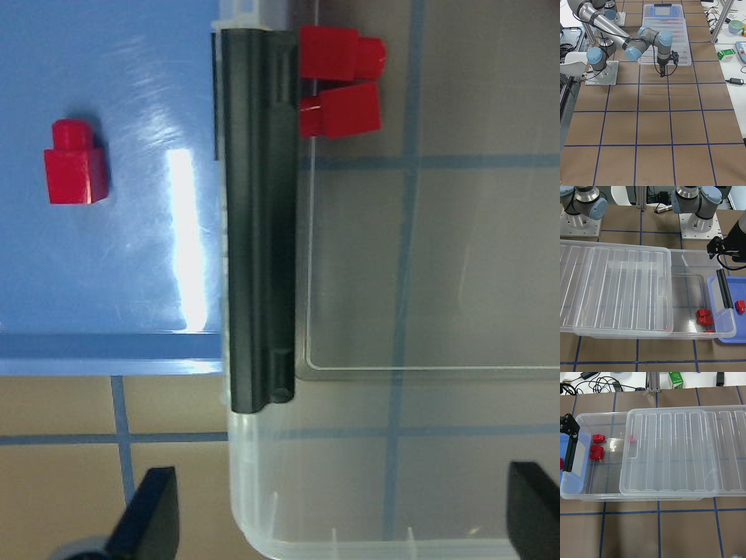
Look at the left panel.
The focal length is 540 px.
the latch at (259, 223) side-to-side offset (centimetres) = left by 3.0
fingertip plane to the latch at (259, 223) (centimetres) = 9.4
